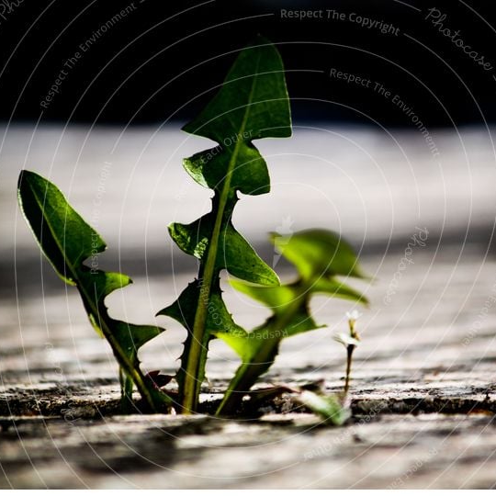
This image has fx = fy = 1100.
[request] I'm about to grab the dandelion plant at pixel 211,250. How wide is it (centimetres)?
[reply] 8.0 centimetres
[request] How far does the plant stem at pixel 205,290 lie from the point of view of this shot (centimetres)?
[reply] 25.5 centimetres
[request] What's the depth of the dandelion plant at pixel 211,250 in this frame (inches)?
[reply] 10.1 inches
